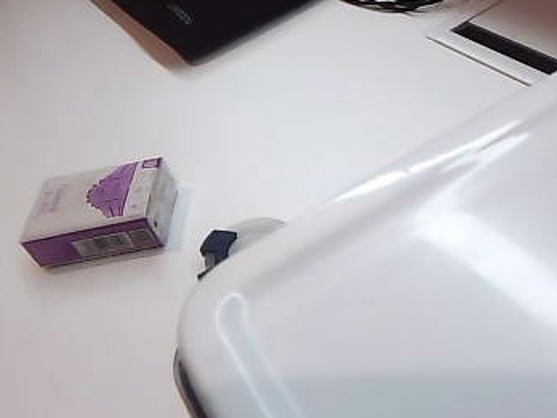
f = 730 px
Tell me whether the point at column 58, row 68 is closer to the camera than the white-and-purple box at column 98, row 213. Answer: No
